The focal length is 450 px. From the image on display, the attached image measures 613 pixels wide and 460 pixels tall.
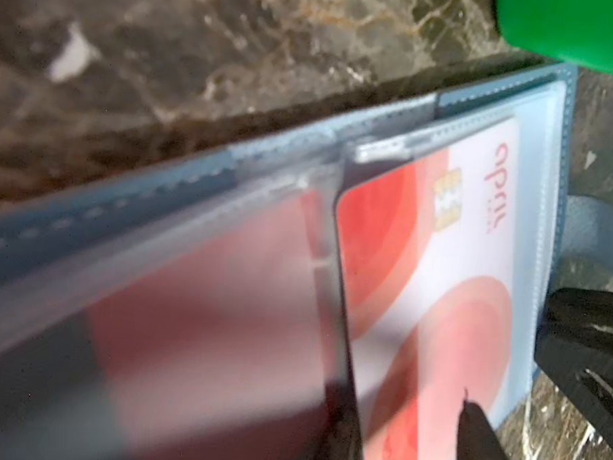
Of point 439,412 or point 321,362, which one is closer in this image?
point 321,362

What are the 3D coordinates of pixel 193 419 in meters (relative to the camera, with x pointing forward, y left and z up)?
(0.080, 0.016, -0.027)

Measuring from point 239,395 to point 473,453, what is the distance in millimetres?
41

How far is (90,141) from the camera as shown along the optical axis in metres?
0.064

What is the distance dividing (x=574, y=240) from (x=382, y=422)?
8.2cm

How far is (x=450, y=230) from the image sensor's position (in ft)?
0.320

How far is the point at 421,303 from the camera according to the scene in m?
0.099

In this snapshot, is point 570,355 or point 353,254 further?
point 570,355

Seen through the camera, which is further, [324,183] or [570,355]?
[570,355]

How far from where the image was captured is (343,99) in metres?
0.082

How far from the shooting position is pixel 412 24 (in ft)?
0.278

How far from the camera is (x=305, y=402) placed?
0.092 metres

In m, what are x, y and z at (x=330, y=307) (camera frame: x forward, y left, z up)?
(0.088, -0.005, -0.013)

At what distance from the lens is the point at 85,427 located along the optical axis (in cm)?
7.2

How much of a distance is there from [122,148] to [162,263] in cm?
1.6

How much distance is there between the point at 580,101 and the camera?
0.423 ft
